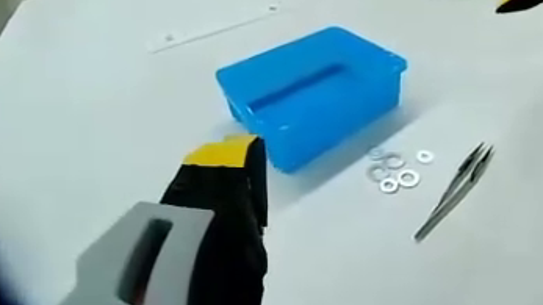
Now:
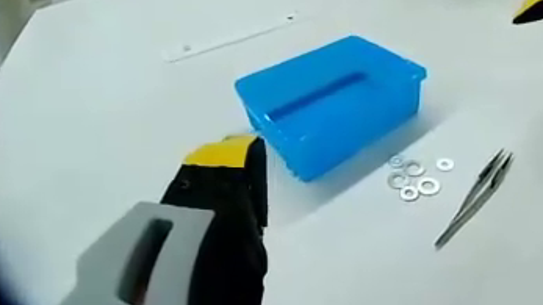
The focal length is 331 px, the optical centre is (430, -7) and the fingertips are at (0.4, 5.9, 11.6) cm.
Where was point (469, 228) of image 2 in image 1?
[449, 222]
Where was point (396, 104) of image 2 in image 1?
[377, 95]
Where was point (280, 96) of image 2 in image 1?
[261, 86]
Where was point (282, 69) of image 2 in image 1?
[263, 60]
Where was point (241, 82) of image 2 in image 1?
[223, 72]
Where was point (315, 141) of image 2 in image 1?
[296, 132]
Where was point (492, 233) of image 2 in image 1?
[473, 227]
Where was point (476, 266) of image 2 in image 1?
[457, 260]
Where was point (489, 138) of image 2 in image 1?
[470, 131]
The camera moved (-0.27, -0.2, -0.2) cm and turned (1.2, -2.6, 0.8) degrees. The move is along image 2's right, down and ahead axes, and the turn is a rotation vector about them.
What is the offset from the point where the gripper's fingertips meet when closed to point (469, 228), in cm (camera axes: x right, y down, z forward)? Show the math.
In image 1: (449, 222)
Lens distortion: too large to triangulate
Depth ≈ 20.4 cm
Right of the camera ≈ 3.0 cm
Down from the camera ≈ 17.9 cm
Offset = (right, down, depth) − fingertips = (3.0, 17.9, 20.4) − (0.4, 5.9, 11.6) = (2.6, 12.0, 8.8) cm
Would the fingertips close on that exact spot? no
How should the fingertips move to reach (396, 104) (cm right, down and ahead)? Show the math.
In image 1: (377, 95)
Lens distortion: small
With the camera's turn undone = (377, 95) rotated by (-1.2, 2.6, -0.8) degrees = (393, 103)
Disparity in x = 393 − 396 = -3 px, too small to triangulate
Depth ≈ 30.8 cm
Right of the camera ≈ -3.3 cm
Down from the camera ≈ 10.7 cm
Offset = (right, down, depth) − fingertips = (-3.3, 10.7, 30.8) − (0.4, 5.9, 11.6) = (-3.7, 4.8, 19.2) cm
Would the fingertips close on that exact spot? no
